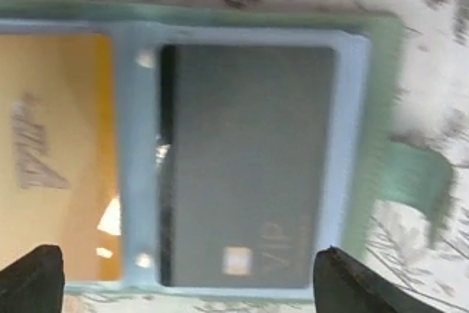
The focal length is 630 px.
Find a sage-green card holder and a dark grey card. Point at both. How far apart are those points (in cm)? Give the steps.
Sage-green card holder: pixel (160, 136), depth: about 19.9 cm
Dark grey card: pixel (246, 100), depth: about 19.4 cm
Difference in the image plane: about 2.9 cm
Depth difference = 19.9 - 19.4 = 0.5 cm
Distance = sqrt(difference in the image plane^2 + depth difference^2) = sqrt(2.9^2 + 0.5^2) = 2.9 cm
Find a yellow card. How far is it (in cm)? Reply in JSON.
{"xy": [25, 84], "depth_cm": 19.3}
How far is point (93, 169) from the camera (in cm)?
20.4
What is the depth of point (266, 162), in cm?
20.4
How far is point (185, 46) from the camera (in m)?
0.187
